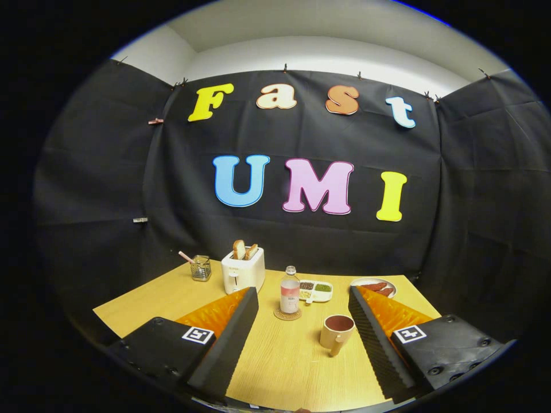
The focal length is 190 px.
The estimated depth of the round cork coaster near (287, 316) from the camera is 19 inches.
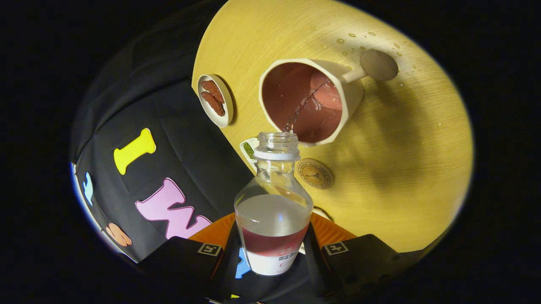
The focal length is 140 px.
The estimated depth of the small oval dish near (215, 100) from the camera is 14 inches.
